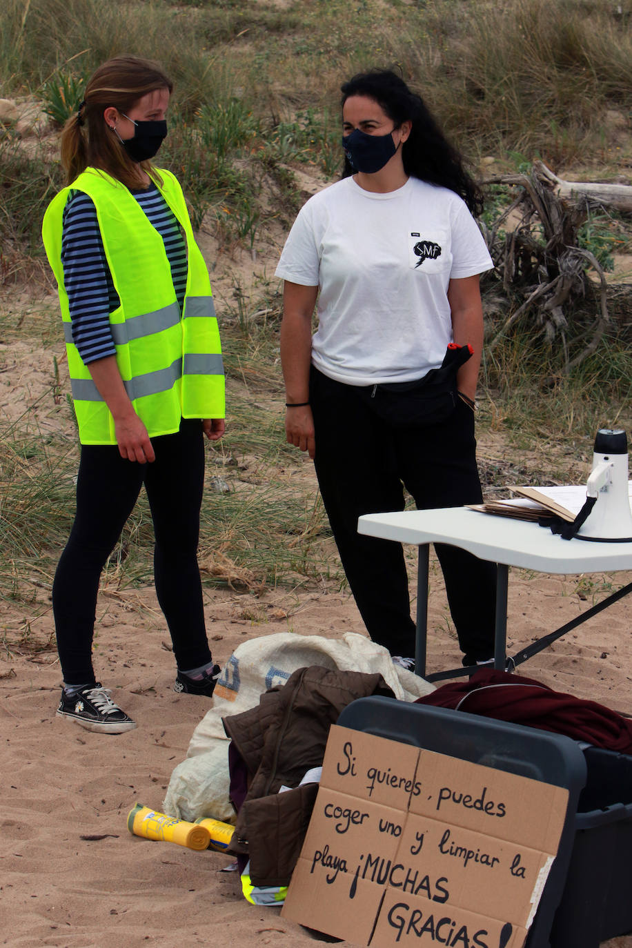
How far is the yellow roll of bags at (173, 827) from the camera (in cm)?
478.1
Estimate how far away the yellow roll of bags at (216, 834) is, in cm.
469.9
